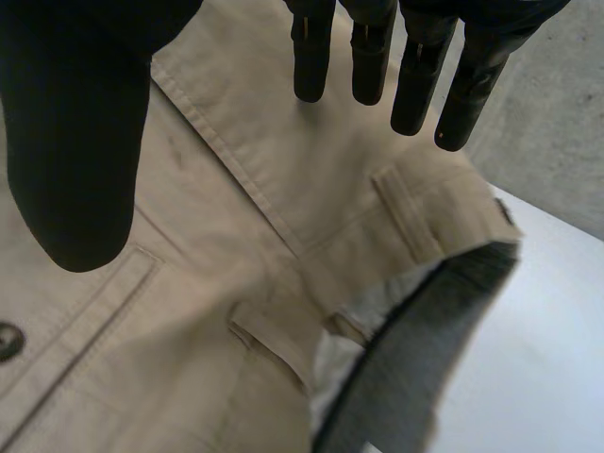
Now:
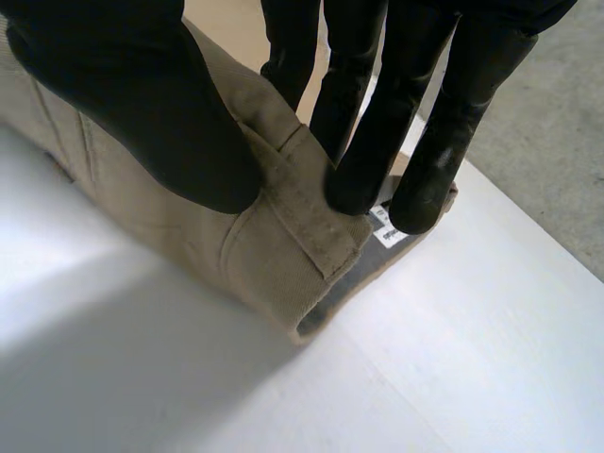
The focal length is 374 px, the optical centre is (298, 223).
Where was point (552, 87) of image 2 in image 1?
out of view
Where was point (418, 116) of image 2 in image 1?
[546, 213]
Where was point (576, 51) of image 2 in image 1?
out of view
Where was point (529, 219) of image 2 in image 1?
out of view
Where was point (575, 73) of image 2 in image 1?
out of view
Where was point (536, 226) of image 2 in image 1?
out of view
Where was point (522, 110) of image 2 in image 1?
out of view
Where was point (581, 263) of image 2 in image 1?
out of view
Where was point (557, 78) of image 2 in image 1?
out of view
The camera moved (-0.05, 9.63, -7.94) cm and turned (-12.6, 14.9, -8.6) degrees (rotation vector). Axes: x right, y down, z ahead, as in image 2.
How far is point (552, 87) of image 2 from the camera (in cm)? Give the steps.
In image 1: out of view, so can't triangulate
Estimated depth ≈ 55.7 cm
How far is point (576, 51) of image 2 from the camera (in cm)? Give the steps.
In image 1: out of view, so can't triangulate
Estimated depth ≈ 53.1 cm
